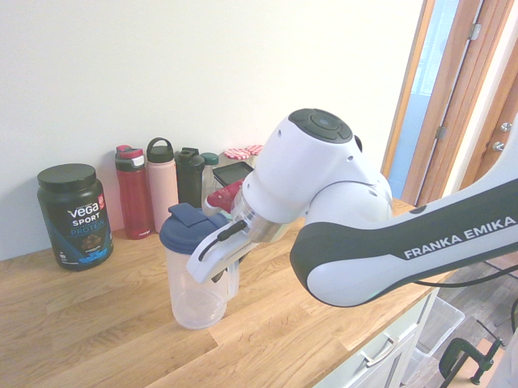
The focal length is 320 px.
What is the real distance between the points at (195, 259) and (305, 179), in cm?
18.3
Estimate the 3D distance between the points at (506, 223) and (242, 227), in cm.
27.1
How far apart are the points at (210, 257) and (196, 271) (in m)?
0.038
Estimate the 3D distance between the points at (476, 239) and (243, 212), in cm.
24.6
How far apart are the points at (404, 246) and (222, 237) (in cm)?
20.4
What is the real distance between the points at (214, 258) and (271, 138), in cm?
16.3
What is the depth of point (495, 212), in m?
0.244
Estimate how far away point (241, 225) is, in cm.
41.0
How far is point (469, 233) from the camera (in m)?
0.257
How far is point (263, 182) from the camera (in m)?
0.362
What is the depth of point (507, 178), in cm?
24.6
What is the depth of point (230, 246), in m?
0.403
